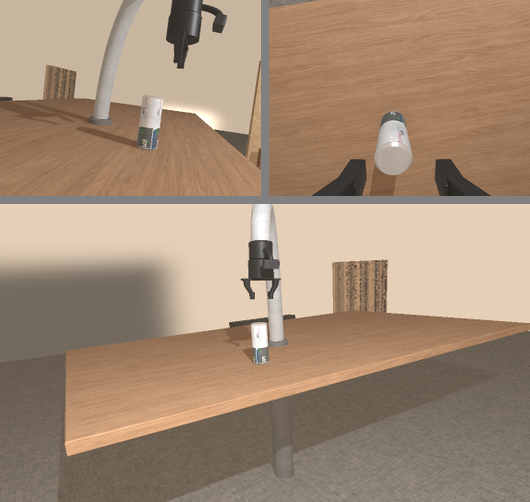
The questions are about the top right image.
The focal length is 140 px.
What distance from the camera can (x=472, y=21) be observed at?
11.01 inches

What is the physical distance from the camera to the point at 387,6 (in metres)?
0.266

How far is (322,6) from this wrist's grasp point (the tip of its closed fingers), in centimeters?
30.7

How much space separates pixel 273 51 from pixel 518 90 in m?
0.520

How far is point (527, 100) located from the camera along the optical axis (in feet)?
1.067

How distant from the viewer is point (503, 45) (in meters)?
0.293

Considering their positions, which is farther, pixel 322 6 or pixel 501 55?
pixel 501 55

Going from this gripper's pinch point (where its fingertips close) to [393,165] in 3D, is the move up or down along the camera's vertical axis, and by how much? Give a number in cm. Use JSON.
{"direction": "down", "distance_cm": 4.2}

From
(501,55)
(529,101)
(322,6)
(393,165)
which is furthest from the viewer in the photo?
(529,101)

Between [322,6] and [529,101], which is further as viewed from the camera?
[529,101]

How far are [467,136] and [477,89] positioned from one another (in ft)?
0.376

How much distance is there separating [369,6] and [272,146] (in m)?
0.370

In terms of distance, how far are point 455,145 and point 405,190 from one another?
6.94 inches

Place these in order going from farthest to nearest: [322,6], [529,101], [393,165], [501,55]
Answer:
1. [529,101]
2. [501,55]
3. [322,6]
4. [393,165]

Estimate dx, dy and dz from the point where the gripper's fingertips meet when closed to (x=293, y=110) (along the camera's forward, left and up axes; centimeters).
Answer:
(20.4, 22.9, 2.4)

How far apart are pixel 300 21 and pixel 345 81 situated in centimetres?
13.6

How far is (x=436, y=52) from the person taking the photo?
0.290 meters

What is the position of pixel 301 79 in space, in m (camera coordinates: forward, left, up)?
(0.290, 0.200, 0.037)

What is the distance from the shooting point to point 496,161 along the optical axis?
361 millimetres

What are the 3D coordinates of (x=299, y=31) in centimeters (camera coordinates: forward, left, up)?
(26.9, 19.1, 12.7)

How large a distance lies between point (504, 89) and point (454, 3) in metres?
0.211

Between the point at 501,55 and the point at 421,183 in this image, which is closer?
the point at 501,55

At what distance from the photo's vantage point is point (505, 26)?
28.5 cm

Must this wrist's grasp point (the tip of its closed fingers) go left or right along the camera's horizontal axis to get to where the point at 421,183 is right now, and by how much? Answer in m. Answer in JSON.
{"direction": "right", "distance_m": 0.057}

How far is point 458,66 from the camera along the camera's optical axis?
29.9 centimetres

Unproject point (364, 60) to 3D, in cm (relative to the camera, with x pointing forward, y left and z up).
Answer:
(28.7, 7.2, 7.6)

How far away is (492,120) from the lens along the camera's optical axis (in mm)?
333
